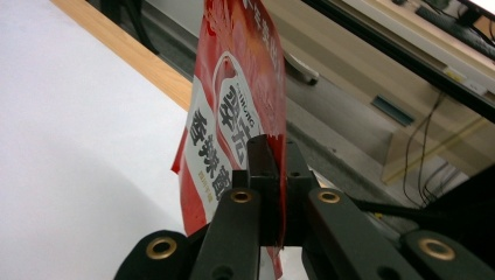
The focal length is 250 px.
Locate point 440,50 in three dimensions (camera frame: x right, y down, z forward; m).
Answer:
(0.772, -0.357, 0.998)

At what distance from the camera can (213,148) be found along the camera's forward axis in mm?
174

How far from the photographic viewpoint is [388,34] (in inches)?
42.37

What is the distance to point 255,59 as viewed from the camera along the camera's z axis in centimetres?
10.0

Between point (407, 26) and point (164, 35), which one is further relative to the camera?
point (164, 35)

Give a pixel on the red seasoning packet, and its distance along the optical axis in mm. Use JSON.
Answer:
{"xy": [234, 117], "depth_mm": 141}

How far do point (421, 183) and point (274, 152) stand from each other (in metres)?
1.577

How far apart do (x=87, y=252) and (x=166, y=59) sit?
55.13 inches

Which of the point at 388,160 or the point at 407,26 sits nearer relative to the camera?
the point at 407,26

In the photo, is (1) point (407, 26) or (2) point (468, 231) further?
(1) point (407, 26)

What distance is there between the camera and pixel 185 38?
1655 mm

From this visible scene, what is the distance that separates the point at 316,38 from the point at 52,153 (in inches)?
48.30

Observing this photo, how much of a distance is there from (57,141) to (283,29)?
4.053 ft

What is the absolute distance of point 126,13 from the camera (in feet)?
5.023

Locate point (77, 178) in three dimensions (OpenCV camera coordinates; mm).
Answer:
(-217, 49, 322)

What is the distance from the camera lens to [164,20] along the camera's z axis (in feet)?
5.499

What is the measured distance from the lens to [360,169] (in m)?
1.454

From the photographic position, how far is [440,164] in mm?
1250
